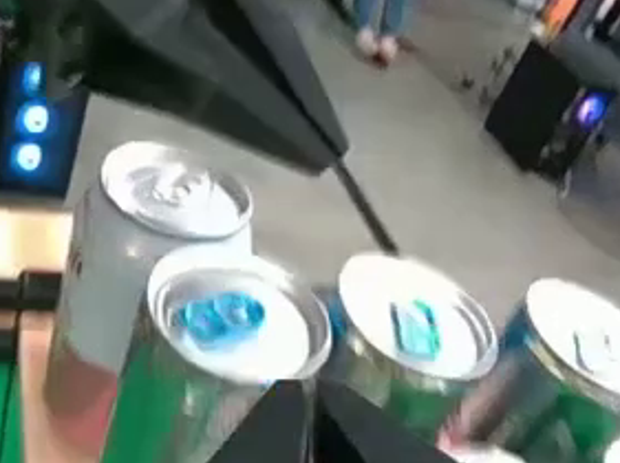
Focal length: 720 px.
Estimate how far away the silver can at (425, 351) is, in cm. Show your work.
Physical span: about 4.6 cm
Opposite edges: (338, 296), (476, 383)
Span in the image = sqrt((476 - 338)^2 + (383 - 296)^2) = 163 px
Depth = focal length * physical span / span in the image = 720 * 4.6 / 163 = 20.3 cm
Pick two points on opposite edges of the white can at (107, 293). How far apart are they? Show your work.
Physical span: about 10.3 cm
Opposite edges: (49, 368), (208, 167)
Span in the image = sqrt((208 - 49)^2 + (368 - 167)^2) = 256 px
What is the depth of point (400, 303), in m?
0.217
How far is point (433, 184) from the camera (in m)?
2.853
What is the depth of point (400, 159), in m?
2.942
